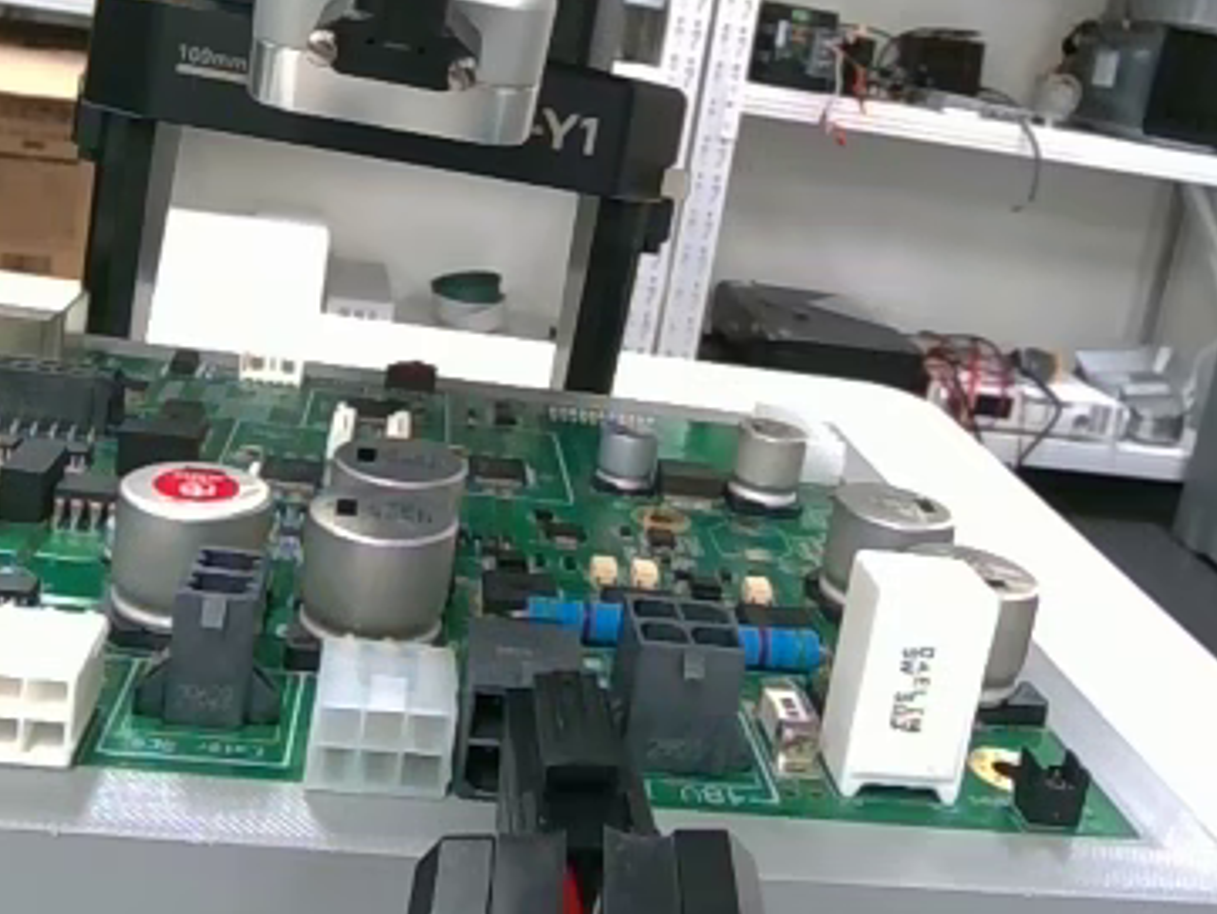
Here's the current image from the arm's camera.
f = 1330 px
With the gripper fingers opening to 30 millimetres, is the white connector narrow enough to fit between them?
yes
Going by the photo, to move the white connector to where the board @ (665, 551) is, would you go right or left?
right
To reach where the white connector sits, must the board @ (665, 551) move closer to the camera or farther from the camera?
closer
